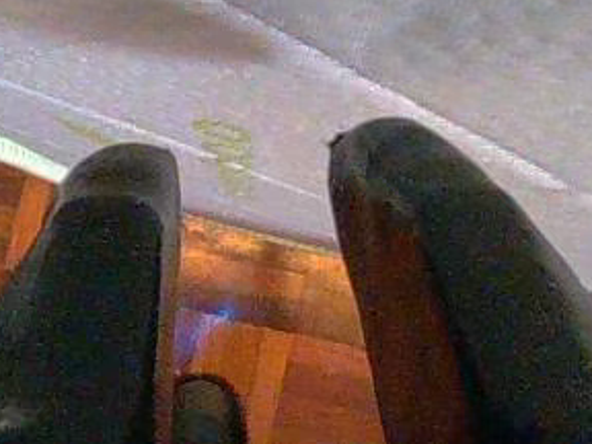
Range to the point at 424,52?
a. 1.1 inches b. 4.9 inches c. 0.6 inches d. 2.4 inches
b.
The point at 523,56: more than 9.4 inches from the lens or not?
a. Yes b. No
b.
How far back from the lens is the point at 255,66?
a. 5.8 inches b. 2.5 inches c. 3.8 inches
a.
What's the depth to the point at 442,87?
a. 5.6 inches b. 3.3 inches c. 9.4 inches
a.
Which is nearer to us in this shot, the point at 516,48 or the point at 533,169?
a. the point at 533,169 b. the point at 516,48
b.
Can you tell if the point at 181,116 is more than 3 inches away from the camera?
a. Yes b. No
a.
